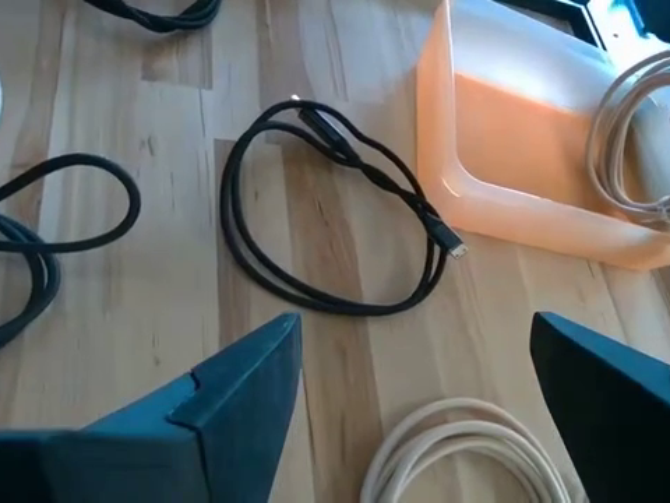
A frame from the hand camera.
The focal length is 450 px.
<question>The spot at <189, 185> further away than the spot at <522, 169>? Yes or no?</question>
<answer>No</answer>
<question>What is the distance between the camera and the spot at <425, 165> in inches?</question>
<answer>13.0 inches</answer>
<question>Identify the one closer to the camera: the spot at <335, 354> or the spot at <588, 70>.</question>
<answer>The spot at <335, 354></answer>
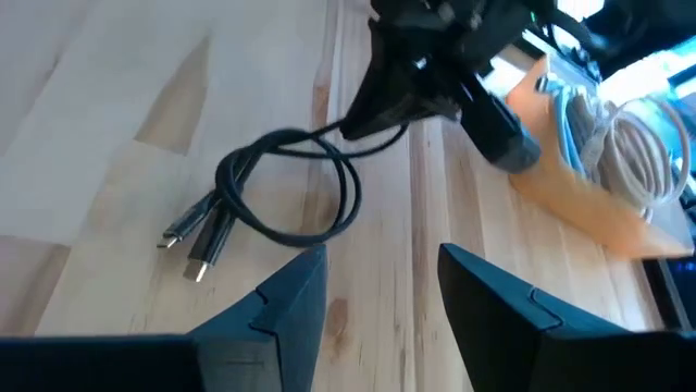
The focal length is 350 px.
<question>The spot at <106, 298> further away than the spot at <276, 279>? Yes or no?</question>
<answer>Yes</answer>
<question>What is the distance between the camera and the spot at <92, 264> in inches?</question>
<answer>7.1 inches</answer>
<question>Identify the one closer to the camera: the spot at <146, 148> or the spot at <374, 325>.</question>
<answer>The spot at <146, 148></answer>
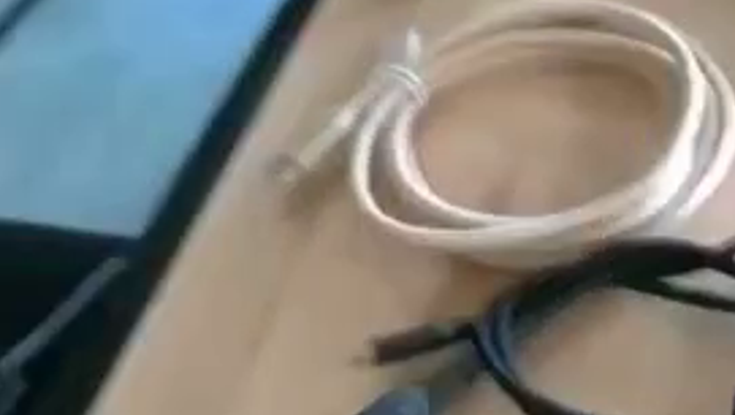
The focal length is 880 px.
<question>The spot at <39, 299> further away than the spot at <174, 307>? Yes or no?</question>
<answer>Yes</answer>
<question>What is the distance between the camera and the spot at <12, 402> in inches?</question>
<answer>11.8 inches</answer>
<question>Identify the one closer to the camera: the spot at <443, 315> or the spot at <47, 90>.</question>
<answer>The spot at <443, 315></answer>
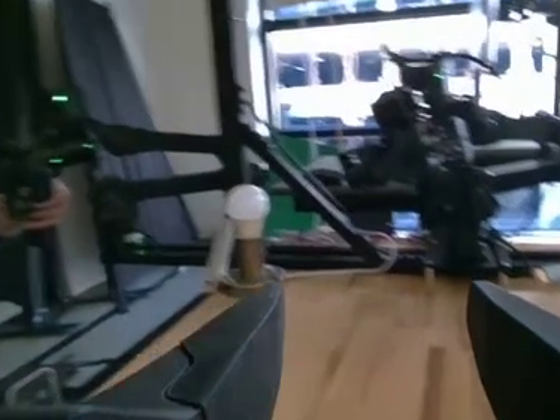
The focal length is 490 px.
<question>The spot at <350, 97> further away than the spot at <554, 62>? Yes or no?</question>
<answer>Yes</answer>
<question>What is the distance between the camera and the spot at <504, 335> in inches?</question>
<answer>3.2 inches</answer>
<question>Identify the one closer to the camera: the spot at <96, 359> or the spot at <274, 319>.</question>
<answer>The spot at <274, 319></answer>
